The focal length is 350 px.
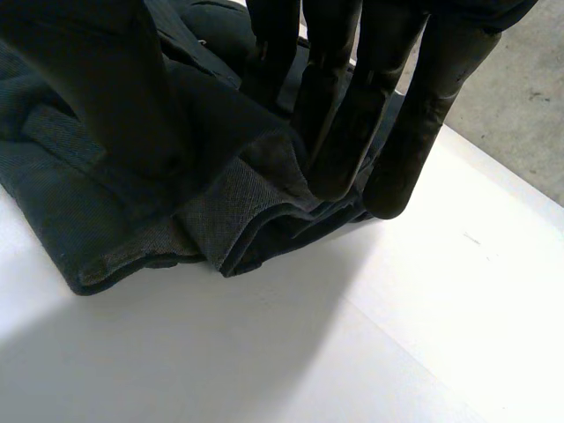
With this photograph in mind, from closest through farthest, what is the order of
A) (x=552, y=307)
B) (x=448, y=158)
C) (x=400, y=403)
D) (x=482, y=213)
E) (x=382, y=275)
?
(x=400, y=403), (x=382, y=275), (x=552, y=307), (x=482, y=213), (x=448, y=158)

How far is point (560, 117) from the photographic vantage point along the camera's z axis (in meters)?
0.52

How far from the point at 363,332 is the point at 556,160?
565mm

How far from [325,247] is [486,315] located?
0.12m

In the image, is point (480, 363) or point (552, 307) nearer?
point (480, 363)

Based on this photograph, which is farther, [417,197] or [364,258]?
[417,197]

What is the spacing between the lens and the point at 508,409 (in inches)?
6.64

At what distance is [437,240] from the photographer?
0.24 m

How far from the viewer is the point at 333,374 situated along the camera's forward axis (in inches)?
5.50

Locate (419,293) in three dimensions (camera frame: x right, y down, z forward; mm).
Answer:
(80, 48, 196)

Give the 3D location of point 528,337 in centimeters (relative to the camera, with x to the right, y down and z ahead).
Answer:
(15.7, 8.1, 21.6)

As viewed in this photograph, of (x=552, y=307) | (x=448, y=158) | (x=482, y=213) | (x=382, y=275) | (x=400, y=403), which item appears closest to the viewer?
(x=400, y=403)

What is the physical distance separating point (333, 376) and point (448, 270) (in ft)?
0.41

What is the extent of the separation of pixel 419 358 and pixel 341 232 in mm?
75

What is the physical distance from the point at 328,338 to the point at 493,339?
0.12 metres

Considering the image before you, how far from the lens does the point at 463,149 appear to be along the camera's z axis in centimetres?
51.7

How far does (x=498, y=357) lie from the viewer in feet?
0.63

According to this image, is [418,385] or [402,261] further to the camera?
[402,261]

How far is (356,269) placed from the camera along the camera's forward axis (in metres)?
0.19

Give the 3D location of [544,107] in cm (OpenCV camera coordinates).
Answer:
(40.6, -15.4, 52.6)

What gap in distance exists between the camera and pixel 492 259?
26.6 cm

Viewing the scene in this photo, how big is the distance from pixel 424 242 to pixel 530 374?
9.2 centimetres

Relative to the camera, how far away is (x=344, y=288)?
0.17m
